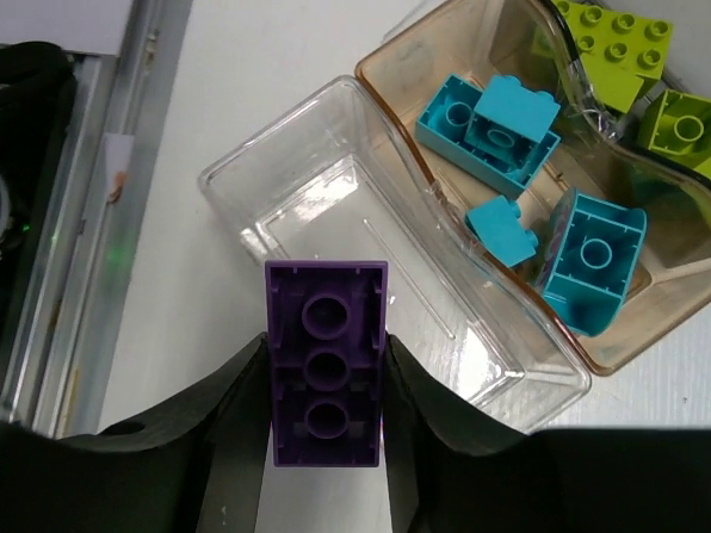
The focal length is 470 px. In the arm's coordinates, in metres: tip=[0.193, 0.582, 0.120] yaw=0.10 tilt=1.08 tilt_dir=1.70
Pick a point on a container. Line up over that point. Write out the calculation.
Container: pixel (346, 193)
Spot straight below the gripper: (328, 345)
Error right in the picture ≈ -0.001 m
Error up in the picture ≈ 0.090 m
Picture right, in the arm's axes = (cos(yaw), sin(yaw)) = (cos(0.10), sin(0.10)) = (0.995, 0.100)
Picture up, in the arm's axes = (-sin(yaw), cos(yaw)) = (-0.100, 0.995)
Move = error right × picture right + error up × picture up = -0.001 × (0.995, 0.100) + 0.090 × (-0.100, 0.995) = (-0.010, 0.089) m
New position = tip + move = (0.193, 0.582) + (-0.010, 0.089) = (0.183, 0.671) m
Distance to move = √((-0.010)² + 0.089²) = 0.090 m
Lined up before the move (within 0.02 m)? 0.090 ≥ 0.02, so no
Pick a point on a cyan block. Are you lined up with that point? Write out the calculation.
Cyan block: pixel (493, 221)
Spot straight below the gripper: (328, 345)
Error right in the picture ≈ 0.068 m
Error up in the picture ≈ 0.061 m
Picture right, in the arm's axes = (cos(yaw), sin(yaw)) = (cos(0.10), sin(0.10)) = (0.995, 0.100)
Picture up, in the arm's axes = (-sin(yaw), cos(yaw)) = (-0.100, 0.995)
Move = error right × picture right + error up × picture up = 0.068 × (0.995, 0.100) + 0.061 × (-0.100, 0.995) = (0.062, 0.067) m
New position = tip + move = (0.193, 0.582) + (0.062, 0.067) = (0.255, 0.649) m
Distance to move = √(0.062² + 0.067²) = 0.091 m
Lined up (within 0.02 m)? 0.091 ≥ 0.02, so no
